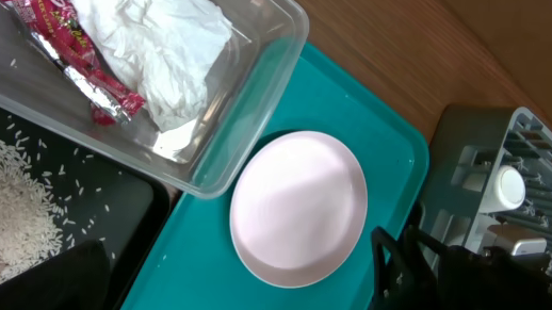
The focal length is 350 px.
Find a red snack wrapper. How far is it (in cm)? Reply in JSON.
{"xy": [43, 6], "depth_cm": 27.2}
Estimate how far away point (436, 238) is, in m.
0.458
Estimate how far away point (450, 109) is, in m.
0.531
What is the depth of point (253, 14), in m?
0.340
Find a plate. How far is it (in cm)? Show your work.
Position in the image: (301, 195)
Edges: (298, 132), (298, 287)
Apparent size = 287 − 132 = 155 px
Physical size ≈ 19.2 cm
Depth = focal length × physical size / apparent size = 350 × 19.2 / 155 = 43.4 cm
